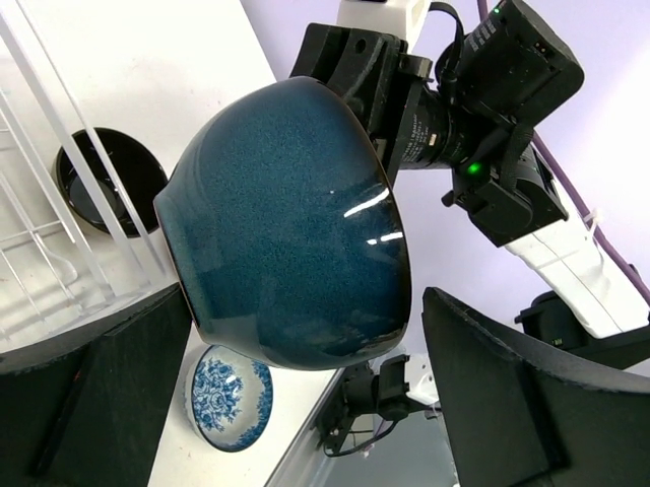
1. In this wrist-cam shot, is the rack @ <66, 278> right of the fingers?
No
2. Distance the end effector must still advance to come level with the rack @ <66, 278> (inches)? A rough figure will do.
About 5 in along the axis.
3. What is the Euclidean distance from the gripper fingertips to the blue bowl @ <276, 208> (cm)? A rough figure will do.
About 4 cm.
